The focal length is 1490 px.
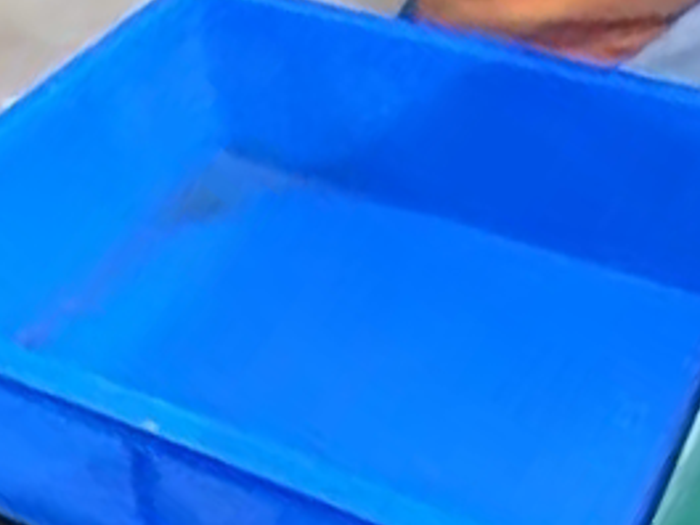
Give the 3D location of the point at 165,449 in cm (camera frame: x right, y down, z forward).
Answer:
(-8.8, 8.9, 70.8)

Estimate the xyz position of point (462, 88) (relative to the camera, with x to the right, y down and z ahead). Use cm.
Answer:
(7.5, -11.6, 100.1)

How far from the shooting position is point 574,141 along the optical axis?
0.955m

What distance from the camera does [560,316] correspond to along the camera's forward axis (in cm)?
97.3

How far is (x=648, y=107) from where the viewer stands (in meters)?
0.907

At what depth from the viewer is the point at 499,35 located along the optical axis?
971mm

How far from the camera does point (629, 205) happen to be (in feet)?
3.079

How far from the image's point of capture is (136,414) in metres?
0.707

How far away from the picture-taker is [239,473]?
0.687 m

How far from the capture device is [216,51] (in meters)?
1.060

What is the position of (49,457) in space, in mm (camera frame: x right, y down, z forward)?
(-157, 102, 770)

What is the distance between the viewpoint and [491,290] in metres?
1.007
